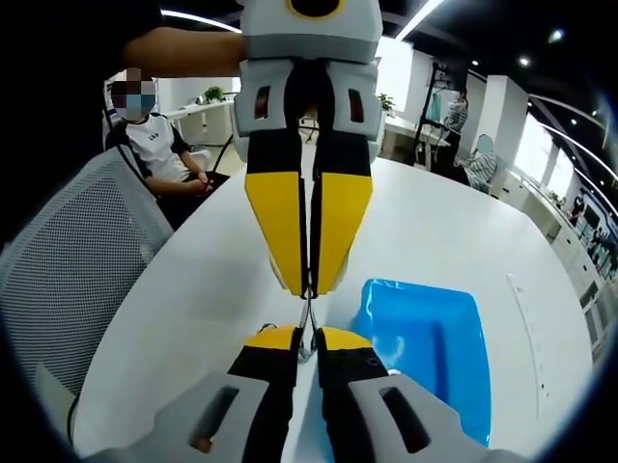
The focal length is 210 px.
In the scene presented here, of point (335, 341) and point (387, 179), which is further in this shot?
point (387, 179)

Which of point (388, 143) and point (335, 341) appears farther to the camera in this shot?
point (388, 143)

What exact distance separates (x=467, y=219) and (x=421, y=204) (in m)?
0.136

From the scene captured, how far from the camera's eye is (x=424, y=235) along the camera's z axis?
306 mm

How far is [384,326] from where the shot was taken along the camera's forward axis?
0.179 metres

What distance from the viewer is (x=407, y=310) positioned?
17.2 centimetres

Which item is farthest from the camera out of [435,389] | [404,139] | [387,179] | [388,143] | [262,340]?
[388,143]

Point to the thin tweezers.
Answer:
(306, 313)

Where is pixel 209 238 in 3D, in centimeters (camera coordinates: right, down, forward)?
(-13.6, 0.4, 25.1)

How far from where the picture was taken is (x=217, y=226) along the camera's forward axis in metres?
0.272

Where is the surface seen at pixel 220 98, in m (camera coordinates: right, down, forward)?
(-1.591, -2.427, 2.766)

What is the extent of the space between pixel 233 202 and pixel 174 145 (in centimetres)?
77.0

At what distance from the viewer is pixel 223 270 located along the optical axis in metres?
0.215

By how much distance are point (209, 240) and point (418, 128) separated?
1.806 metres

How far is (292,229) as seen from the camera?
72 mm

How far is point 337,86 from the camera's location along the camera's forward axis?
86 millimetres

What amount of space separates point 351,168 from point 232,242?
0.699 feet

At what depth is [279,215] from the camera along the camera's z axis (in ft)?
0.237
